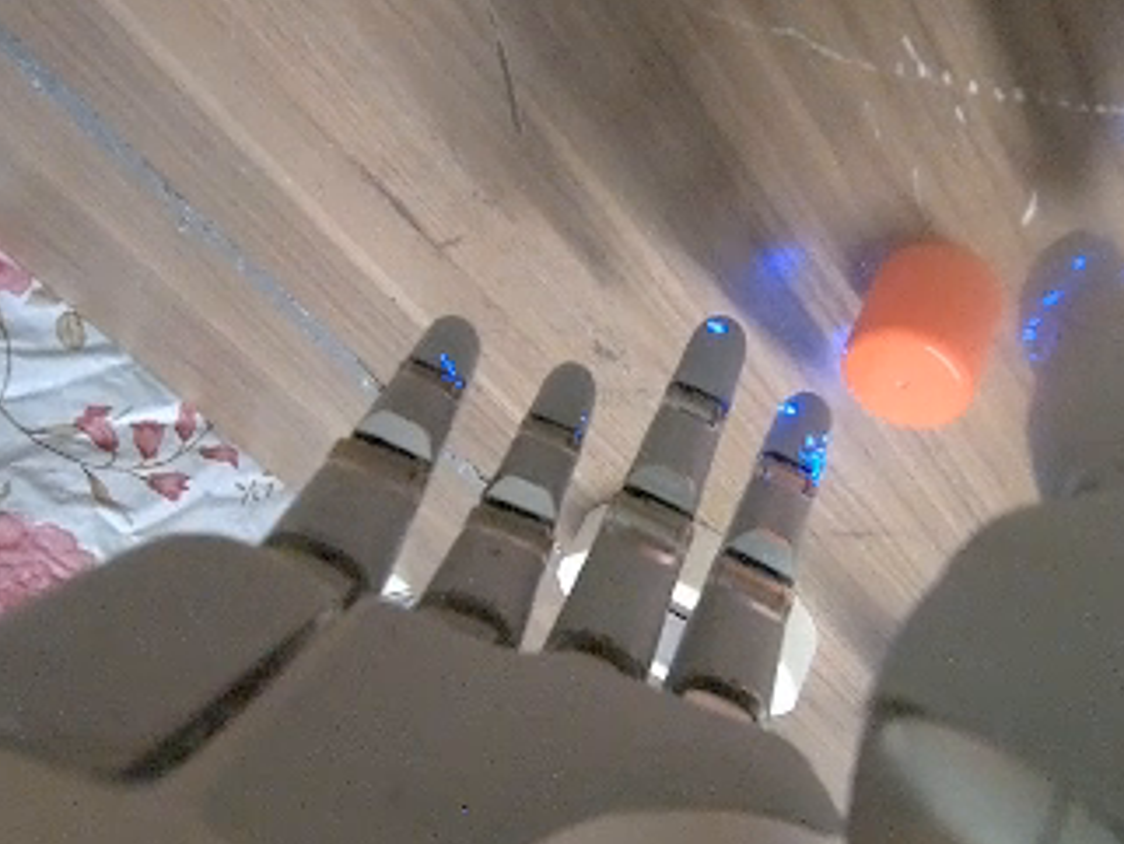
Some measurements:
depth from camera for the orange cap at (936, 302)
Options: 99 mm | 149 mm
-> 149 mm
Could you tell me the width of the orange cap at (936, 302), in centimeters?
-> 2.4 cm
